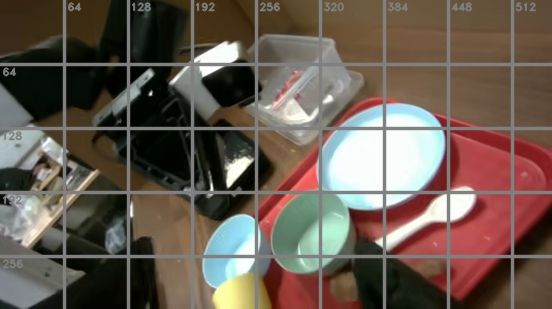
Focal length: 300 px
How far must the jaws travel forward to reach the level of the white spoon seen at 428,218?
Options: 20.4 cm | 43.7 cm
20.4 cm
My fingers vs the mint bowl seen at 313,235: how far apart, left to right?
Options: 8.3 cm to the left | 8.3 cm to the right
8.3 cm to the right
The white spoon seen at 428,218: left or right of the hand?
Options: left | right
right
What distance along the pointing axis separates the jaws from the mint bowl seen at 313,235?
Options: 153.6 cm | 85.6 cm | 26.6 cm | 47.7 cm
26.6 cm
